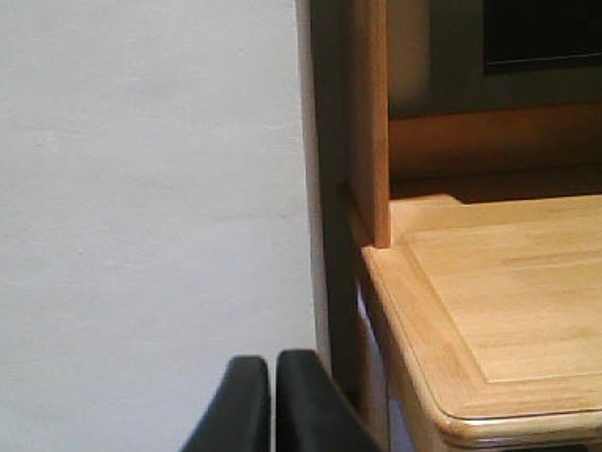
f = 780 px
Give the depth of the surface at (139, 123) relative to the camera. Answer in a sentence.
The depth at the surface at (139, 123) is 28.9 inches.
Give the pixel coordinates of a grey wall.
(19, 151)
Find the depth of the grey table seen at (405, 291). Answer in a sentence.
I can't answer that: there isn't a grey table in the photo.
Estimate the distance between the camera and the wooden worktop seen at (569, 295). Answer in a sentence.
Seen from the camera, the wooden worktop seen at (569, 295) lies at a depth of 26.0 inches.
